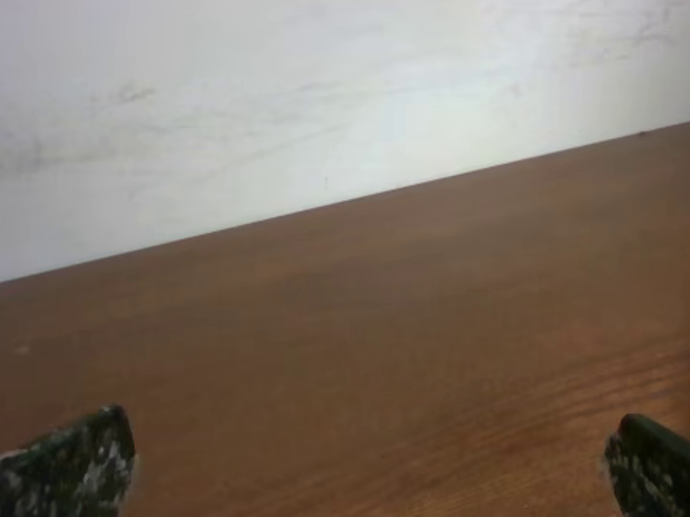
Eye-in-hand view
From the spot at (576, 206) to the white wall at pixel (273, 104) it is 14 in.
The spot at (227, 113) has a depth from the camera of 23 in.
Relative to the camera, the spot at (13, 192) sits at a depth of 22 in.
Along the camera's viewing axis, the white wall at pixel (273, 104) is 23 in out.
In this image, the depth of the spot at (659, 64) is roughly 26 in.
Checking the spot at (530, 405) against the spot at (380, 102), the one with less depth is the spot at (530, 405).
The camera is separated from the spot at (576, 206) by 21 in.
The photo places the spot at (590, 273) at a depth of 17 in.
